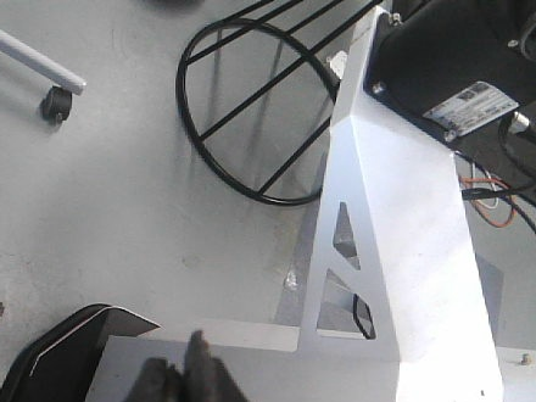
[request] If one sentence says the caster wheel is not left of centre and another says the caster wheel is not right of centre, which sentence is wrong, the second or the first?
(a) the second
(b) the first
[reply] b
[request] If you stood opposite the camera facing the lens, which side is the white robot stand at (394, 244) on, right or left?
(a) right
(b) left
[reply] b
